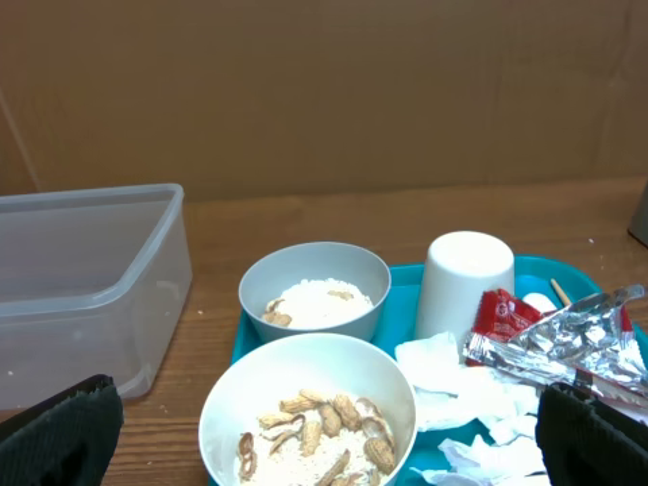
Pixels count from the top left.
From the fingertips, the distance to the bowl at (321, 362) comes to 20.4 cm.
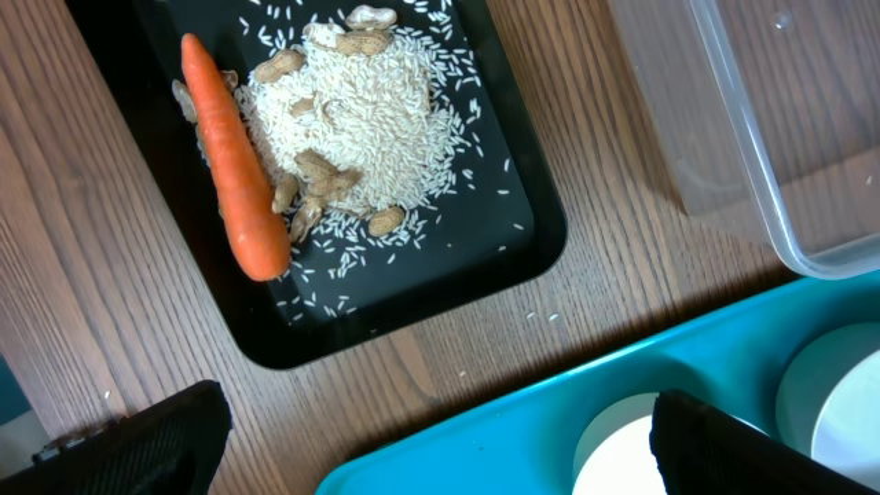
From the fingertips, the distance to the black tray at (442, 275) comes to 17.4 cm.
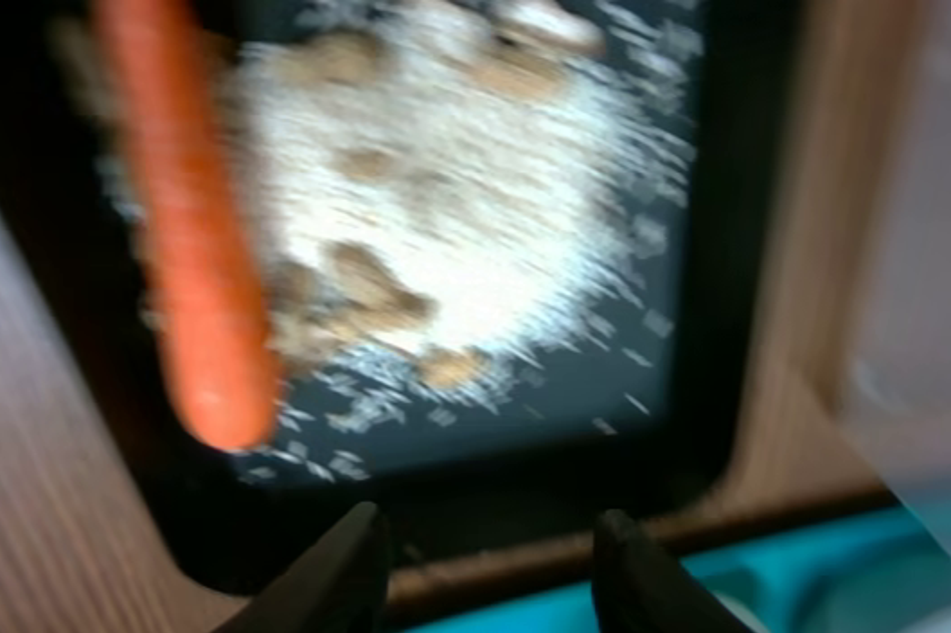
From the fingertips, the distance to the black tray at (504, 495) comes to 14.1 cm.
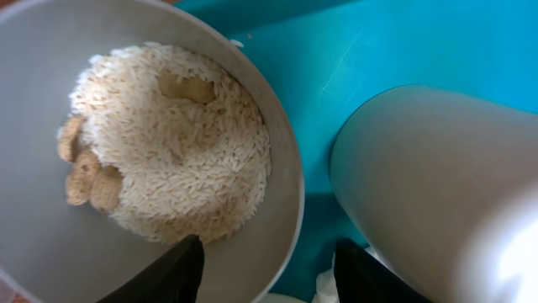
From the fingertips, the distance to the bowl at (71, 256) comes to 8.6 cm.
